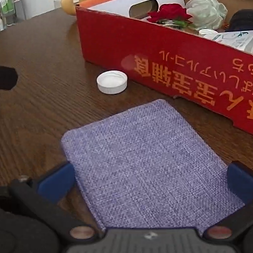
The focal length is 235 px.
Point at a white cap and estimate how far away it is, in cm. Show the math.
Position in the image: (111, 81)
Edge pixels: (96, 82), (127, 82)
Size in pixels = 127 - 96 = 31 px
Actual size ≈ 3.1 cm
Depth = focal length * actual size / size in pixels = 235 * 3.1 / 31 = 23.5 cm
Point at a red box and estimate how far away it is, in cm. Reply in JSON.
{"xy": [230, 83], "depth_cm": 16.7}
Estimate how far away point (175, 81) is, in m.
0.201
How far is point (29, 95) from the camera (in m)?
0.223
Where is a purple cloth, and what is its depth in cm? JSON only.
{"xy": [149, 158], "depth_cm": 16.2}
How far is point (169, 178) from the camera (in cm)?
15.0
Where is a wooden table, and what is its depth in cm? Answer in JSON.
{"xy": [10, 139], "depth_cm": 17.6}
